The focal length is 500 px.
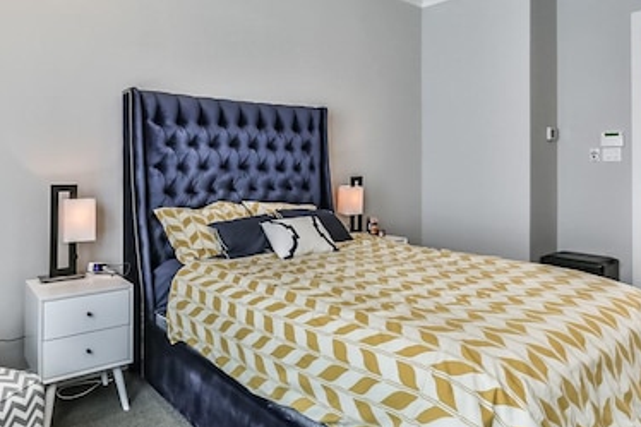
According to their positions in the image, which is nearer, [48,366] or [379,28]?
[48,366]

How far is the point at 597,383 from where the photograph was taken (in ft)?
5.64

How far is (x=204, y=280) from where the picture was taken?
2.38 m

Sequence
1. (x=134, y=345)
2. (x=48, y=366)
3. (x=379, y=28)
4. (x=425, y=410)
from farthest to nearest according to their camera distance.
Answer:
1. (x=379, y=28)
2. (x=134, y=345)
3. (x=48, y=366)
4. (x=425, y=410)

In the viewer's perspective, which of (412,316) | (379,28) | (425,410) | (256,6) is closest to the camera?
(425,410)

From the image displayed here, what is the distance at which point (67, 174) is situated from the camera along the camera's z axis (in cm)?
262

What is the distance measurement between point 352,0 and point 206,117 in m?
1.91

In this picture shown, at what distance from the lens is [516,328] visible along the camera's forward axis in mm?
1765

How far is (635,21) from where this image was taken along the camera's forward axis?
4322 mm

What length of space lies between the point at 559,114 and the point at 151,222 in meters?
3.76

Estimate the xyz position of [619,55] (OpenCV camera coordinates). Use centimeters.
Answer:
(242, -132, 443)

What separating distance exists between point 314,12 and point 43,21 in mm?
2155

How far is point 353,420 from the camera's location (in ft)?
5.36

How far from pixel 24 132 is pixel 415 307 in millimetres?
2123

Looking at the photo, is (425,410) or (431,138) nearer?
(425,410)

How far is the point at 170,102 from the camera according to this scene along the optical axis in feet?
9.63

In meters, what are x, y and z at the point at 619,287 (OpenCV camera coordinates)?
(1.26, 0.30, 2.40)

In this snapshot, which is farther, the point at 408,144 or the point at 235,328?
the point at 408,144

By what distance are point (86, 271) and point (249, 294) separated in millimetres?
1139

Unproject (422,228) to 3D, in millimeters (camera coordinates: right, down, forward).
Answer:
(955, 133, 5085)

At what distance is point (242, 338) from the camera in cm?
205

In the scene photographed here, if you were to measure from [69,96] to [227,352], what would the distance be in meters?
1.67

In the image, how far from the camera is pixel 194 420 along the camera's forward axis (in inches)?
93.2
